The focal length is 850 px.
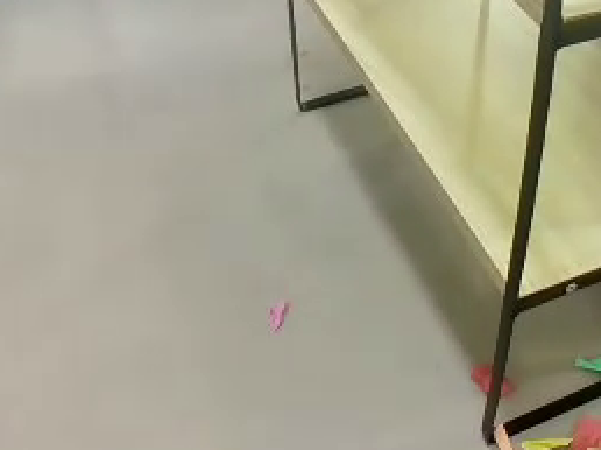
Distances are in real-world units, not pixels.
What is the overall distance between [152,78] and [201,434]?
0.46 meters

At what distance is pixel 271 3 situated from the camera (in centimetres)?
97.7

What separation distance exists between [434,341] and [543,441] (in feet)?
0.38

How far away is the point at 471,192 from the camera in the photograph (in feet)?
1.59

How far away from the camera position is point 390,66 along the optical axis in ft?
1.90

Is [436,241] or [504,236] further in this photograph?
[436,241]

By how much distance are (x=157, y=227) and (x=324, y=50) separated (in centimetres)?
27.4

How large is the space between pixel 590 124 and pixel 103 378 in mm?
413

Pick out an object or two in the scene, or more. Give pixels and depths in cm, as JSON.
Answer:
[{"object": "pink scrap", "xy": [276, 315], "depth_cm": 66.1}, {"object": "scraps", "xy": [583, 446], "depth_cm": 52.7}]

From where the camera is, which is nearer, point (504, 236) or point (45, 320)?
point (504, 236)

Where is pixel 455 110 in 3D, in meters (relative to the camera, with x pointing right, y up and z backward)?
(0.099, 0.074, -0.536)

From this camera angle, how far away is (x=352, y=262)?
2.234 feet

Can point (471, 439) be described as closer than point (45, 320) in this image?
Yes

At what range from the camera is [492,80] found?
21.52 inches

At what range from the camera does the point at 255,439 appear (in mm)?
589

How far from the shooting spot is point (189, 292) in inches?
27.50

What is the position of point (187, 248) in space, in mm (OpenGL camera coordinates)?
(-99, -20, -733)

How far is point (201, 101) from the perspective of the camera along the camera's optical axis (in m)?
0.87
